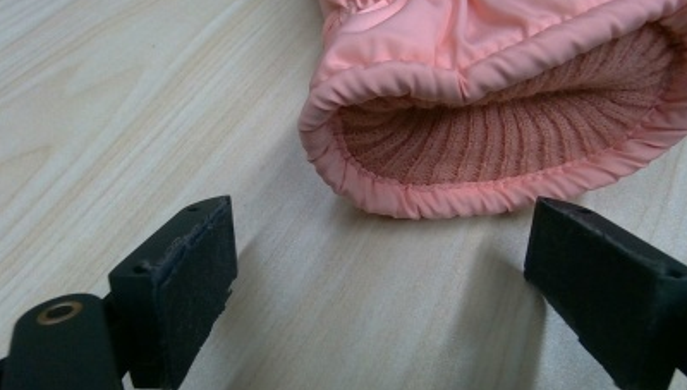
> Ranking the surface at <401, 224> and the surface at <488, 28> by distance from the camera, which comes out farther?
surface at <401, 224>
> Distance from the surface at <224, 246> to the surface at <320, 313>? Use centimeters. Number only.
3.2
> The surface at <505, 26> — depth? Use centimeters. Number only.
7.8
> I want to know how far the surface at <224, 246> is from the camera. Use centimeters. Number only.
8.2
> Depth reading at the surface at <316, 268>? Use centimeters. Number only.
10.3
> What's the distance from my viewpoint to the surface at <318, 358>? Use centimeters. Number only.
9.2
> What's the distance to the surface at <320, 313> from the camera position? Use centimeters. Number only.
9.7
